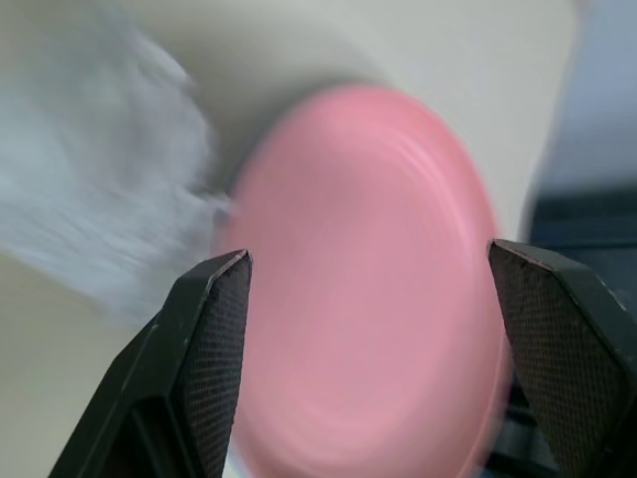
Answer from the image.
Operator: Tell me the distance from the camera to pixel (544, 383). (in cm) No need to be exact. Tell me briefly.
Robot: Looks like 8cm.
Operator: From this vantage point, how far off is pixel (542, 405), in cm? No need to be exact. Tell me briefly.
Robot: Estimated at 8cm.
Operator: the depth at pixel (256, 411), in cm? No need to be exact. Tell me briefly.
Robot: Looks like 16cm.
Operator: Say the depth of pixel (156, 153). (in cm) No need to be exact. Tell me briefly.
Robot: 14cm or so.
